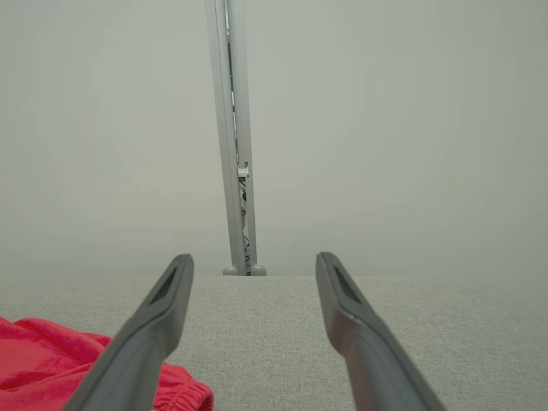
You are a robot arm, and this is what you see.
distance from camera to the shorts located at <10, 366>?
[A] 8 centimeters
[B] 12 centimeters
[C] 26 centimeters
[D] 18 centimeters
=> C
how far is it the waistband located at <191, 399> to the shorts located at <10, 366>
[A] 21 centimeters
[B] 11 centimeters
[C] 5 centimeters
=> A
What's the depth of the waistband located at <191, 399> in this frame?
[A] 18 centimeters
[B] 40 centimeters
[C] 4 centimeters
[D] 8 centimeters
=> A
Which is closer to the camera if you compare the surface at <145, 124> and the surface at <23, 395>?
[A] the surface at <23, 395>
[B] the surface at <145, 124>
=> A
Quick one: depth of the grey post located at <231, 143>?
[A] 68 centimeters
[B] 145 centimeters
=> A
